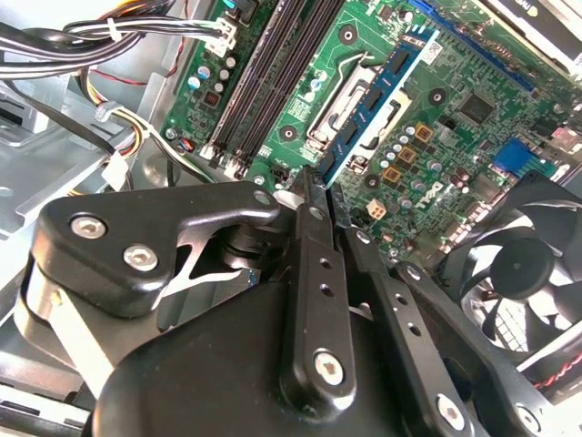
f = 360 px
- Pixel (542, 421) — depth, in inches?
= 3.1
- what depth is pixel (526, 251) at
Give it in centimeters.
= 19.7
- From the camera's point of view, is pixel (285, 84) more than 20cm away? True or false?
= true
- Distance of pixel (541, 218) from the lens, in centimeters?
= 20.3
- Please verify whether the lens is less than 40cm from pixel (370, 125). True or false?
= true
